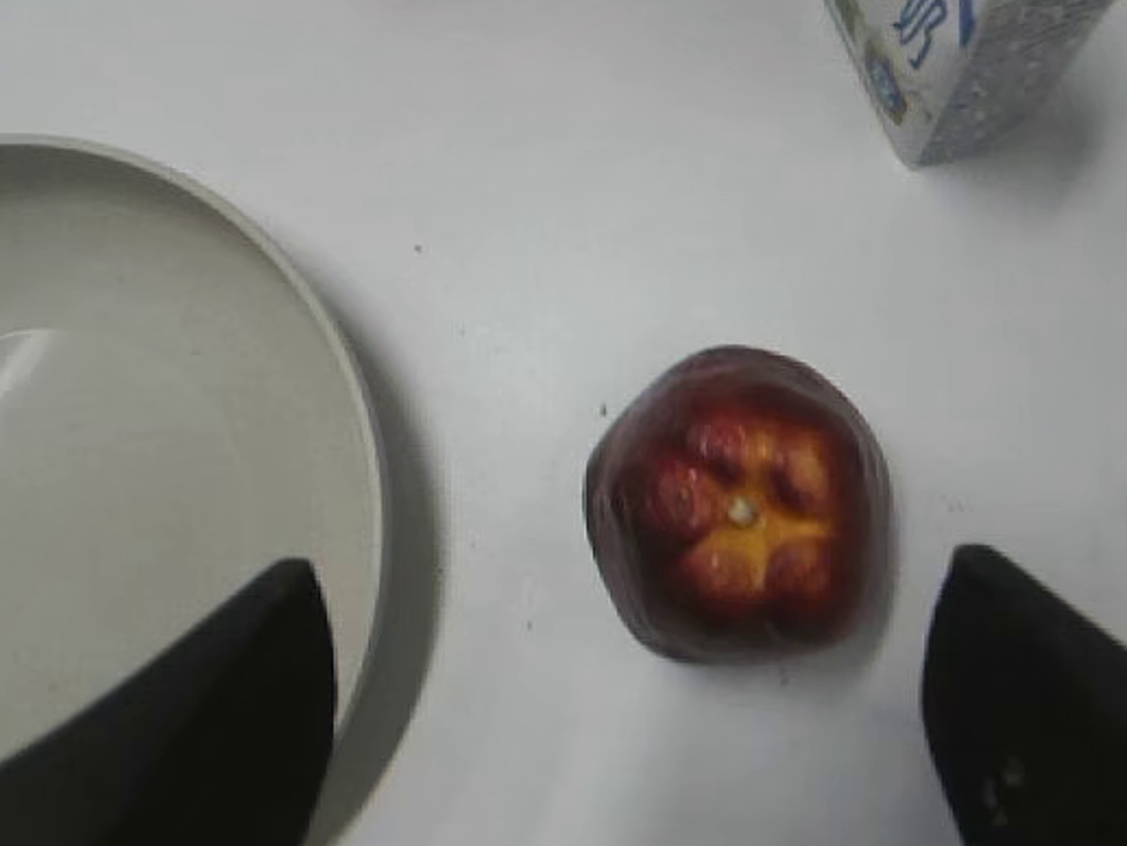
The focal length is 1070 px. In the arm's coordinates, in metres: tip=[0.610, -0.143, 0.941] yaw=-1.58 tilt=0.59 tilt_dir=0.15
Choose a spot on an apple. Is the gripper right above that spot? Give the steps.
Apple: at (744, 504)
Spot straight below the gripper: (671, 621)
Error right in the picture ≈ 0.015 m
Error up in the picture ≈ 0.021 m
Picture right, in the arm's axes = (cos(yaw), sin(yaw)) = (cos(-1.58), sin(-1.58)) = (-0.009, -1.000)
Picture up, in the arm's axes = (-sin(yaw), cos(yaw)) = (1.000, -0.009)
Move = error right · picture right + error up · picture up = 0.015 · (-0.009, -1.000) + 0.021 · (1.000, -0.009) = (0.021, -0.015) m
Target = tip + move = (0.610, -0.143) + (0.021, -0.015) = (0.631, -0.158) m
Length of the move = √(0.021² + (-0.015)²) = 0.026 m
Lined up (within 0.02 m)? 0.026 ≥ 0.02, so no
